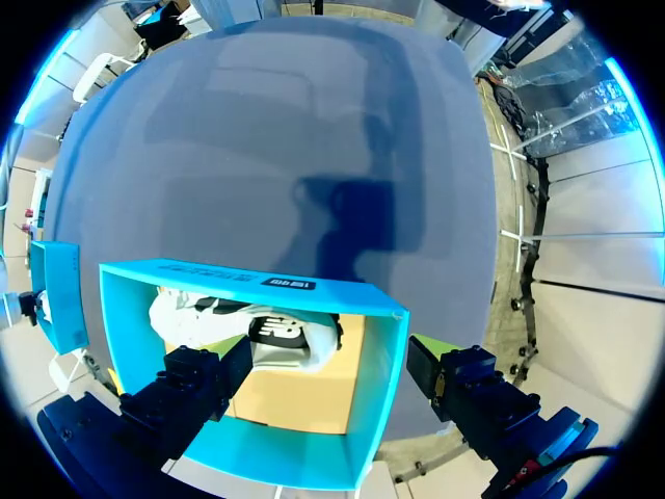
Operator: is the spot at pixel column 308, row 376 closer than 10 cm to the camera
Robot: no
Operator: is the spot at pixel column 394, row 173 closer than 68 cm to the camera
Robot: yes
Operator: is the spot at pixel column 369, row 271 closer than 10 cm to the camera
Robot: no
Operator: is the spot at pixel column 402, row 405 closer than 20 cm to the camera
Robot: no
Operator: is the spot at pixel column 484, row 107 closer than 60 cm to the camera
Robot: no
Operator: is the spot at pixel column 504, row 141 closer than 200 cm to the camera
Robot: yes
